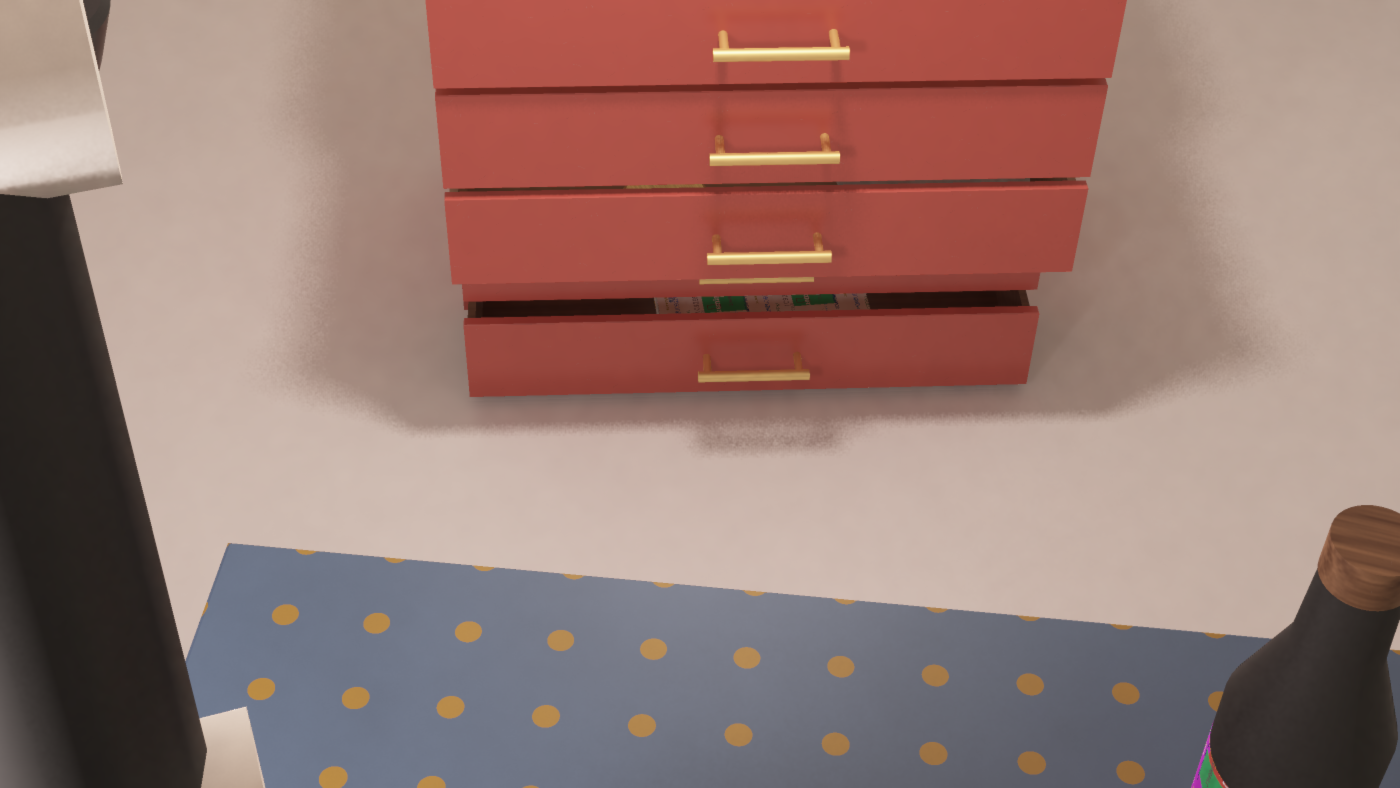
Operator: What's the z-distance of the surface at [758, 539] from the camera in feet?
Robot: 6
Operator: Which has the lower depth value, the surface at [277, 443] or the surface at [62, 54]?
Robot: surface at [62, 54]
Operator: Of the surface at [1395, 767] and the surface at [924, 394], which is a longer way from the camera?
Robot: surface at [924, 394]
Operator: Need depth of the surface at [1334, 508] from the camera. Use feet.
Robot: 7
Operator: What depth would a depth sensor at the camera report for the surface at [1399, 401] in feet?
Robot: 7
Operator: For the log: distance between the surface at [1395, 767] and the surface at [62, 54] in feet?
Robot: 2
